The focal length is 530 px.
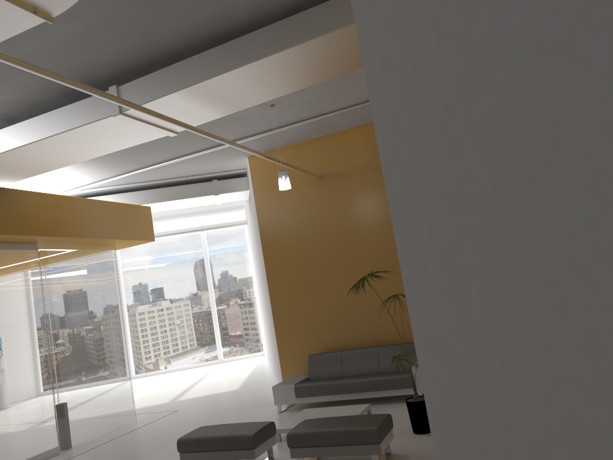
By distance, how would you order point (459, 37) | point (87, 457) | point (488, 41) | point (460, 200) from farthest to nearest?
point (87, 457) → point (460, 200) → point (459, 37) → point (488, 41)

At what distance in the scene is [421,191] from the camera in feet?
5.00

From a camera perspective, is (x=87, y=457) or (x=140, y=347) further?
(x=140, y=347)

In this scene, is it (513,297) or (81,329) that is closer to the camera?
(513,297)

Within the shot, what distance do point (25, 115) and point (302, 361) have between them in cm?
583

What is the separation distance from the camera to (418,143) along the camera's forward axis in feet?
4.89

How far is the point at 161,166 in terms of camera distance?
970cm

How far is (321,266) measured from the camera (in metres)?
9.39

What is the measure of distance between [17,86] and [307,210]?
508cm

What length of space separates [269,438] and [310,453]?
0.77m

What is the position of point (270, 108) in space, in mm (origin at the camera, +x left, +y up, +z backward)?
(523, 1758, -7662)

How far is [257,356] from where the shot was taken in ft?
57.1

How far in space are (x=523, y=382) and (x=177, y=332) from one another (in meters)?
17.0

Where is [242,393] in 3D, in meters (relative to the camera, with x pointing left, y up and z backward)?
(1.32, -3.34, -10.88)

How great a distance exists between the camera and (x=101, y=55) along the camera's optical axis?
5379mm

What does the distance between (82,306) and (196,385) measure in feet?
16.0

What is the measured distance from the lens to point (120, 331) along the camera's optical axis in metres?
9.81

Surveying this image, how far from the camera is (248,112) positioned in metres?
7.71

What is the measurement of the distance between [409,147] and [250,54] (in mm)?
3911

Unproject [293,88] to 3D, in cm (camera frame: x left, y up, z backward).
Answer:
(14, 157, -589)

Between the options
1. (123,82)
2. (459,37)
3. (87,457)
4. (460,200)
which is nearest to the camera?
(459,37)

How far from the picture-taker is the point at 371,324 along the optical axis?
9004mm

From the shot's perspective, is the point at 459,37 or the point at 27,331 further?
the point at 27,331
